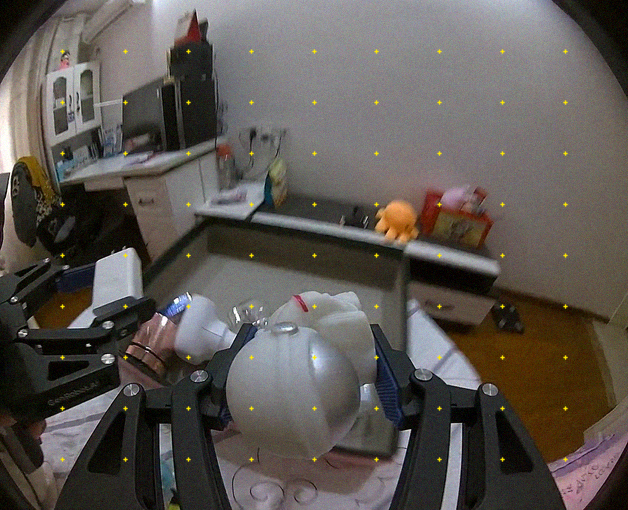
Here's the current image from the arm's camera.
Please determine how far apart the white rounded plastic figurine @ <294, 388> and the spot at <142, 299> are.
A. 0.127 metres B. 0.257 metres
A
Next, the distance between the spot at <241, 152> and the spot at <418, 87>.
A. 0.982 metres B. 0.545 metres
A
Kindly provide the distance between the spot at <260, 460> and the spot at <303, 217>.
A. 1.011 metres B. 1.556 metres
A
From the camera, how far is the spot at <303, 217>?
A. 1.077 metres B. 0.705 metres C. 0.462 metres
A
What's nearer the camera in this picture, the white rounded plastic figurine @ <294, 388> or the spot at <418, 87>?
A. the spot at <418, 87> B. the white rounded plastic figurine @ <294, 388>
B
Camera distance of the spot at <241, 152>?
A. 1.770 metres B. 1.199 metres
B
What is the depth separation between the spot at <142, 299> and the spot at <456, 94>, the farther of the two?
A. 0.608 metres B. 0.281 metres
A
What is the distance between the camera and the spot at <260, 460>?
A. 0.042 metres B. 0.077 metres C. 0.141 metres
C
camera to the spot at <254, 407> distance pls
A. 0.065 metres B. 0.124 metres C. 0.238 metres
A
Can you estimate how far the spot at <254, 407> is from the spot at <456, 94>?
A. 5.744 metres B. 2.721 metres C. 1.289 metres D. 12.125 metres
C
